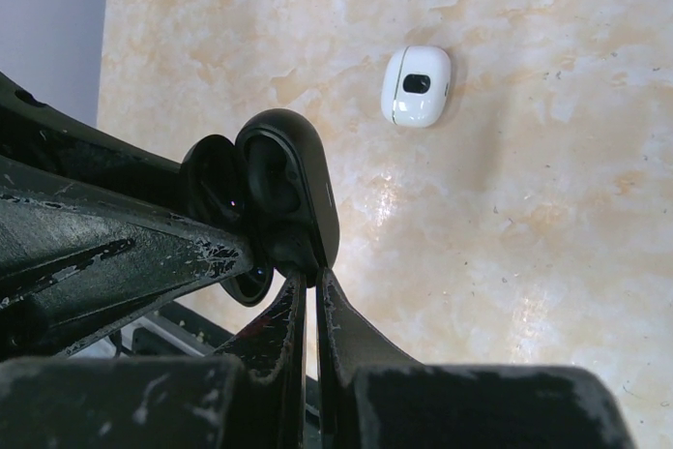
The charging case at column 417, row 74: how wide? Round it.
The physical width of the charging case at column 417, row 74 comes out to 4 cm.
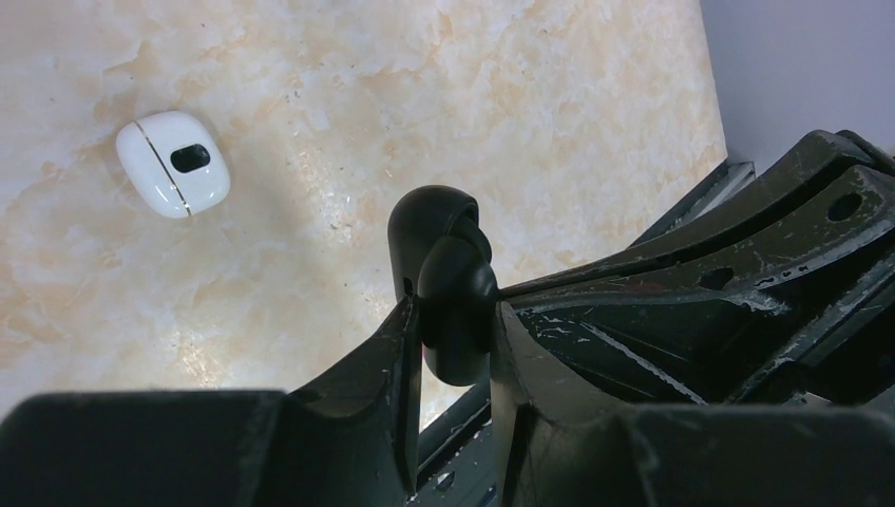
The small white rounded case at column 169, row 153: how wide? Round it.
The physical width of the small white rounded case at column 169, row 153 comes out to 4 cm.
